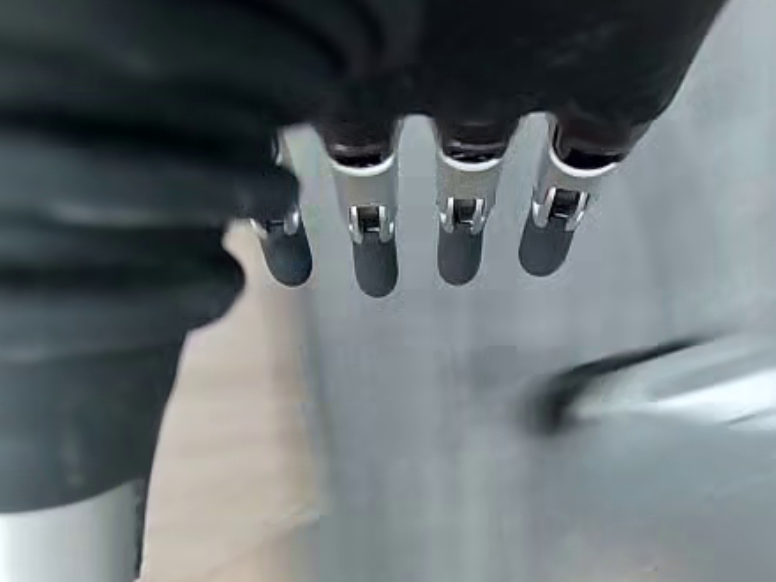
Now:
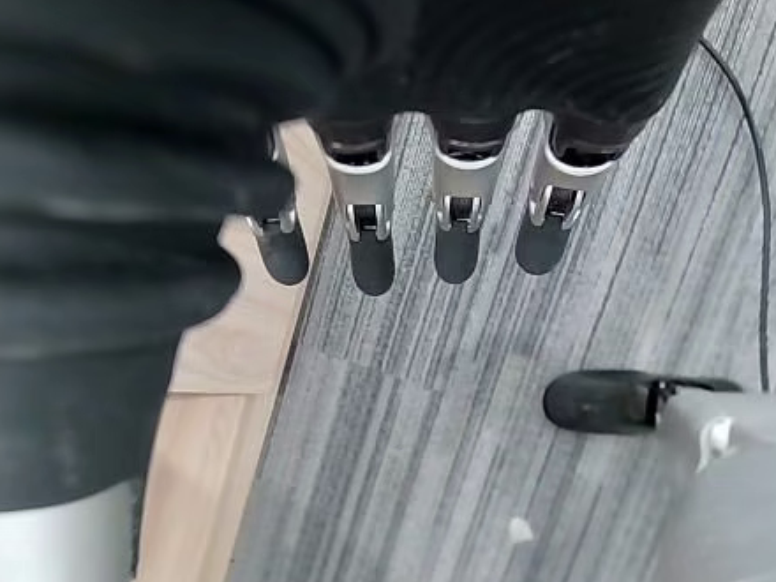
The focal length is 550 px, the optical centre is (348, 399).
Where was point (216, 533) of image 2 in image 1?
out of view
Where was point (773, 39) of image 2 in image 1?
hidden
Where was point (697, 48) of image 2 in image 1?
hidden
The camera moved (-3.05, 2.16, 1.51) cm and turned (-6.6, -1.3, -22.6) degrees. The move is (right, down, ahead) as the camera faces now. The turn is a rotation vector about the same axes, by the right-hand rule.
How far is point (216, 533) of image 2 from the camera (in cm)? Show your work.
Same point in image 1: out of view, so can't triangulate
Estimated depth ≈ 69.1 cm
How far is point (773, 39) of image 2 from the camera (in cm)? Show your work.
Same point in image 1: hidden, so can't triangulate
Estimated depth ≈ 51.3 cm
